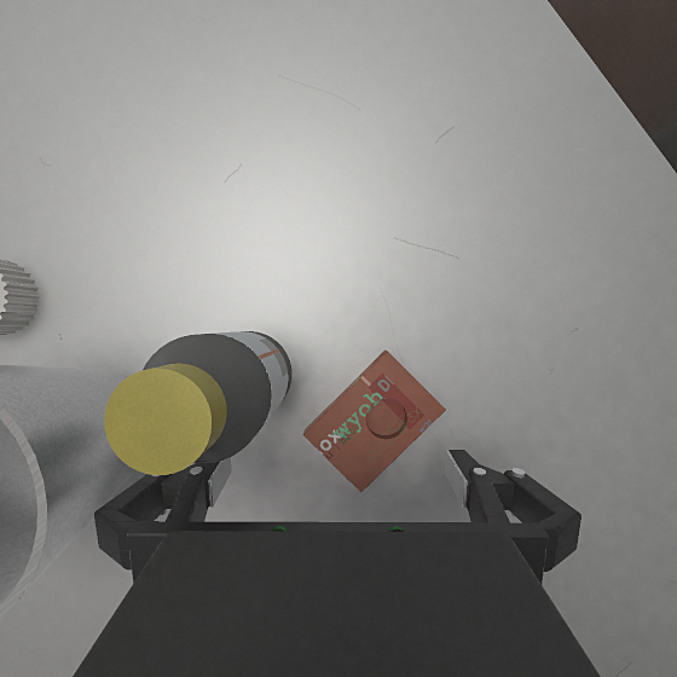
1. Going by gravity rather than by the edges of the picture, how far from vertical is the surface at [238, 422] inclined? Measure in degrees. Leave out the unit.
29
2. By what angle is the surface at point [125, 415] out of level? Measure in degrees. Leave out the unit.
0
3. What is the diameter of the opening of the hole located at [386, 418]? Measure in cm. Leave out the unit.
2.2
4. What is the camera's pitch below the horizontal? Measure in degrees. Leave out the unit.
88
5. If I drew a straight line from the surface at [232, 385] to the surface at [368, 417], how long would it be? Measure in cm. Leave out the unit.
9.7
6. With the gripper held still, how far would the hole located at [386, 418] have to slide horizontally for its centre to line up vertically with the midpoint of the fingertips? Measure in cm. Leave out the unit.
2.8
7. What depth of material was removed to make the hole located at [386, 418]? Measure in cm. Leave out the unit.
0.7
